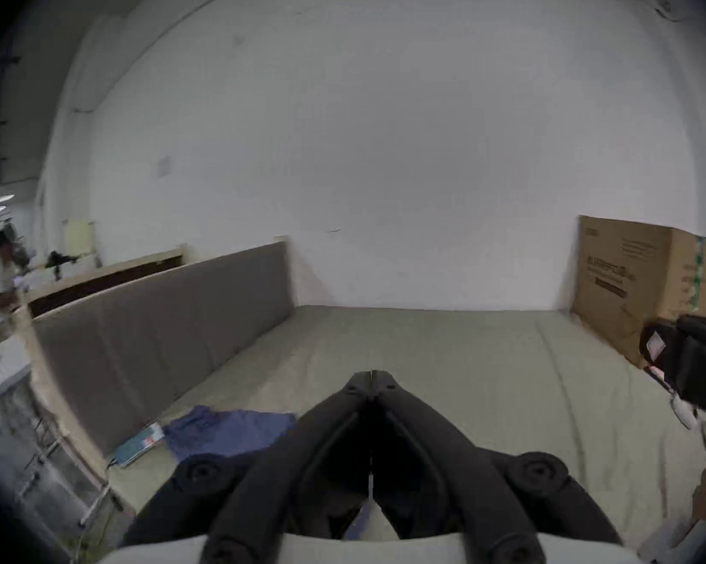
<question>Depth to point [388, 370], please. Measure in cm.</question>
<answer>That's 70.3 cm.</answer>
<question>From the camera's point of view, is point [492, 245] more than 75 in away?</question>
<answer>no</answer>
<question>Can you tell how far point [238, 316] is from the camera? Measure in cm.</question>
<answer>85.6 cm or so.</answer>
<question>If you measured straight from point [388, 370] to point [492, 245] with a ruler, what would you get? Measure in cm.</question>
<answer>My estimate is 75.4 cm.</answer>
